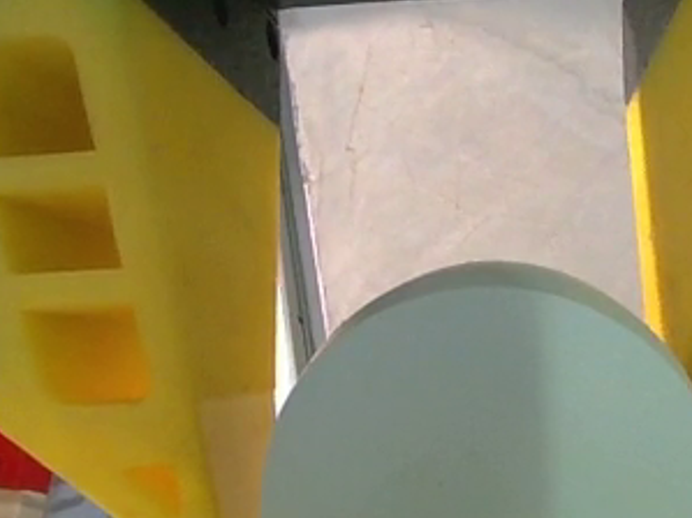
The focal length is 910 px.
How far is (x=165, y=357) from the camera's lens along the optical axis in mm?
86

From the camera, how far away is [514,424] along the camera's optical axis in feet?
0.238

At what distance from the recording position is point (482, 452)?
7.3cm

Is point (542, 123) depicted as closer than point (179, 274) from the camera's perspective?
No

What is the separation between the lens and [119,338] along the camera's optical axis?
0.310 ft

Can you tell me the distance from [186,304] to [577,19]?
32.6cm

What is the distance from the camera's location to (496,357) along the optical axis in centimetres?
7.3

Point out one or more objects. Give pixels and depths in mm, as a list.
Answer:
- grey worktop (436, 123): 387 mm

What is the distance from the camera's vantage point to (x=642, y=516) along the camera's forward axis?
7.0 cm

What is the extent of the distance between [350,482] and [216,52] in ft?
0.173

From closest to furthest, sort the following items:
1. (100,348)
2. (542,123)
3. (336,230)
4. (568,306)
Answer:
(568,306)
(100,348)
(542,123)
(336,230)

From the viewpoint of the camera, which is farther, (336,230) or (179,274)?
(336,230)

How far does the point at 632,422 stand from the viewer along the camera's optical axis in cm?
7.1

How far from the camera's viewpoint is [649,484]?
7.1 centimetres

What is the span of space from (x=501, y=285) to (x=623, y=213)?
0.276m

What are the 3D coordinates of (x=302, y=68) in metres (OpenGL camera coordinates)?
(-0.019, 0.088, -0.432)

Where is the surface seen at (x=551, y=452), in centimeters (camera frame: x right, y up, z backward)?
(1.7, -1.6, -7.2)

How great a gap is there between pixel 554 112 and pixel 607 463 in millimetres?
309
